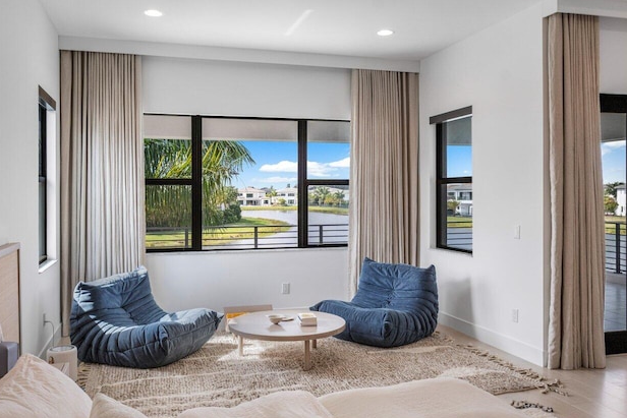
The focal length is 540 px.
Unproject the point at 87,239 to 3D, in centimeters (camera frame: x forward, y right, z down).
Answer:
(519, -217, 29)

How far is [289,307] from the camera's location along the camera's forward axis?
588 centimetres

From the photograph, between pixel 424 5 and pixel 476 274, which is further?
pixel 476 274

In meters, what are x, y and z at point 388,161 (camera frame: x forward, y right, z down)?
(6.02, 0.83, -0.53)

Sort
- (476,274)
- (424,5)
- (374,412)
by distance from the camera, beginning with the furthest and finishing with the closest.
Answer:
(476,274) → (424,5) → (374,412)

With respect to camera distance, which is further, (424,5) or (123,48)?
(123,48)

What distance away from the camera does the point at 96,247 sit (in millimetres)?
5184

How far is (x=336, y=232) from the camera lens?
621 centimetres

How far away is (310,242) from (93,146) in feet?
8.14

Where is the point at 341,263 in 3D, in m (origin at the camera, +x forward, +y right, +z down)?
(6.05, 0.31, 0.61)

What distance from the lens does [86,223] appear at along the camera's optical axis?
17.0 feet

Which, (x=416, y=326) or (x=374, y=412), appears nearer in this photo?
(x=374, y=412)

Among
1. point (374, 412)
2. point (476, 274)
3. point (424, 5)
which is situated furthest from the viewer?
point (476, 274)

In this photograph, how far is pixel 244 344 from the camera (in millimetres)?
4733

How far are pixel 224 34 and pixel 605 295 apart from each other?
3.93m

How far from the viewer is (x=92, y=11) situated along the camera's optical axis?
14.3 ft

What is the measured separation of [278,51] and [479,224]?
2648mm

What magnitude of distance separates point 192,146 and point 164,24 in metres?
1.36

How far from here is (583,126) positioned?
4.12m

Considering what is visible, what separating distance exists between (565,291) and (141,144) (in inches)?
158

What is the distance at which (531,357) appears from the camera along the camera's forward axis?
428cm

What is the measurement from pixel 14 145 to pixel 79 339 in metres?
1.61

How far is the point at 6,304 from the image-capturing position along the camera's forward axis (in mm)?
3042
